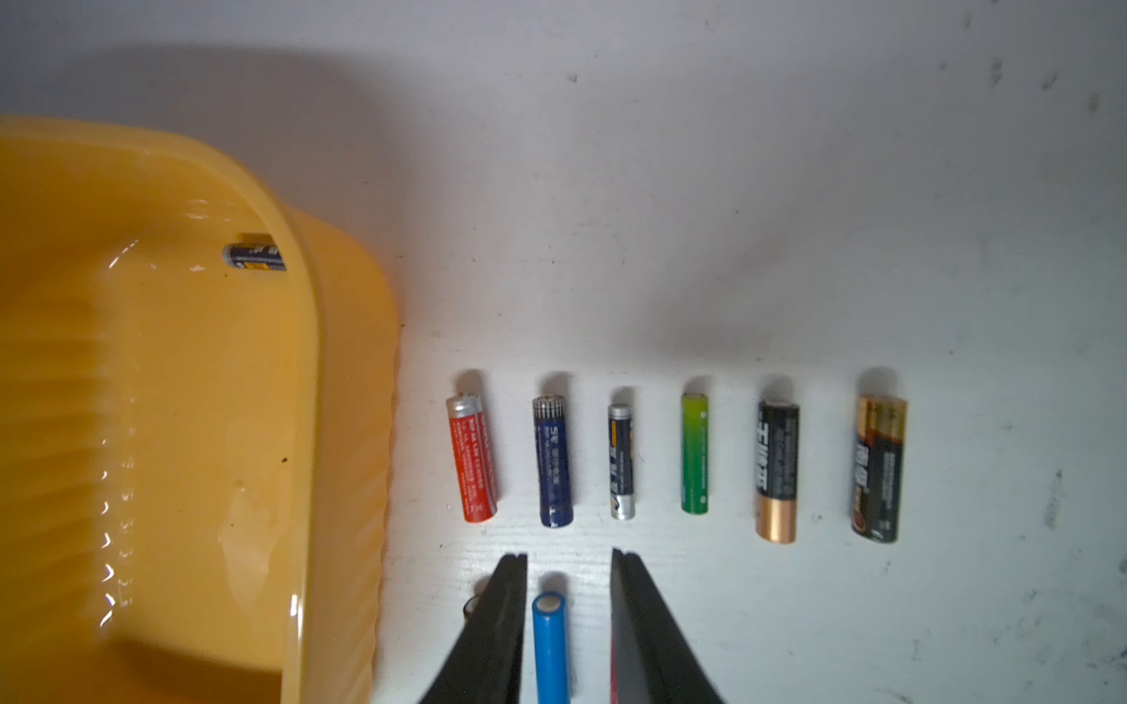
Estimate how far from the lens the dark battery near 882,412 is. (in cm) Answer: That's 14.0 cm.
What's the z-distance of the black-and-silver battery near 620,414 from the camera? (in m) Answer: Its depth is about 0.151 m.
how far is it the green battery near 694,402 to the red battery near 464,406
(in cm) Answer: Close to 8.8 cm.
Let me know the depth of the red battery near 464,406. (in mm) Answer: It's roughly 153 mm from the lens.
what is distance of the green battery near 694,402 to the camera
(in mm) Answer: I'd say 149 mm.
